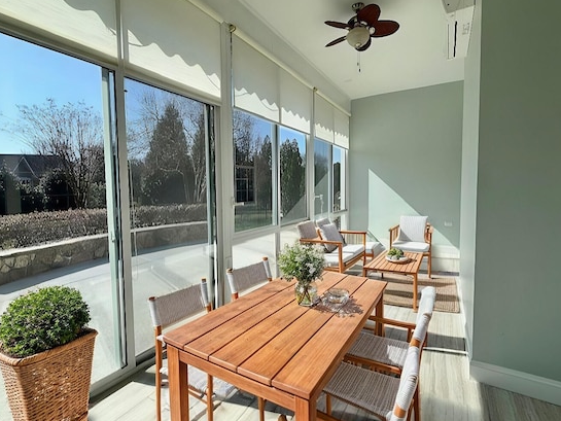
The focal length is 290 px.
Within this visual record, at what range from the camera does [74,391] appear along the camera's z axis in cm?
164

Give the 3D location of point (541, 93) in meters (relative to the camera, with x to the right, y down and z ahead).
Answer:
(1.62, -0.73, 1.70)

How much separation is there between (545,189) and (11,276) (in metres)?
3.13

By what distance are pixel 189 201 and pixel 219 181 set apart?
35cm

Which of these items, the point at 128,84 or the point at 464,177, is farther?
the point at 464,177

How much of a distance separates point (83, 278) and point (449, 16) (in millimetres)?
3407

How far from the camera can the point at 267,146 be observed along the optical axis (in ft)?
11.8

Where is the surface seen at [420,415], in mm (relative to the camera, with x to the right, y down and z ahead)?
(809, 1175, 1674)

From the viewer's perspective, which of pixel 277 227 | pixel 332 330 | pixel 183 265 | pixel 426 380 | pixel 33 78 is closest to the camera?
pixel 332 330

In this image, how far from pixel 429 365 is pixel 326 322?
1333mm

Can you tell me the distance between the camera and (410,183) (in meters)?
5.42

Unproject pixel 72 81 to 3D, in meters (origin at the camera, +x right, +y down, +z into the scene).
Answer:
(-1.27, -0.80, 1.80)

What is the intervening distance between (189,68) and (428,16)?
2.60 m

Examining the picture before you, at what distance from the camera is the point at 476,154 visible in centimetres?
204

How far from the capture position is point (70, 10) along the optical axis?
1661 millimetres

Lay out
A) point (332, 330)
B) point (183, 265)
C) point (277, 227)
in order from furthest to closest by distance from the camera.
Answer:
point (277, 227) → point (183, 265) → point (332, 330)

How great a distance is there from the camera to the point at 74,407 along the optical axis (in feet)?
5.42

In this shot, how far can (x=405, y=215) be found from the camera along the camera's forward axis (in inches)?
210

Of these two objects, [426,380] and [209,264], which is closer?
[426,380]

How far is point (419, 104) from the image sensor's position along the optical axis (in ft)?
17.2

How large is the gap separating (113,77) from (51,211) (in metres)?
0.95

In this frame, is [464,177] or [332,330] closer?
[332,330]

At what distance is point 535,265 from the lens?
180 centimetres
